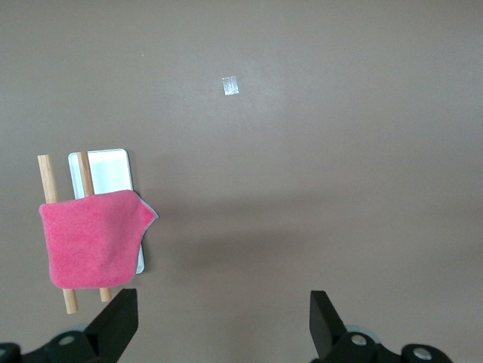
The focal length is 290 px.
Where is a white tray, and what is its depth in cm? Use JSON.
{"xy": [109, 164], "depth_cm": 53.5}
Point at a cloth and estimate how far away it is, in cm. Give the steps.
Position in the image: (94, 232)
Endpoints: (48, 250), (143, 234)
Size in pixels = sqrt((143 - 48)^2 + (250 - 234)^2) = 96 px
True size ≈ 15.6 cm
Depth = focal length * true size / size in pixels = 290 * 15.6 / 96 = 47.1 cm
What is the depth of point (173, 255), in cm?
56.5
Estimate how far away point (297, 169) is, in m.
0.542
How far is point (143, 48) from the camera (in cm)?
50.7
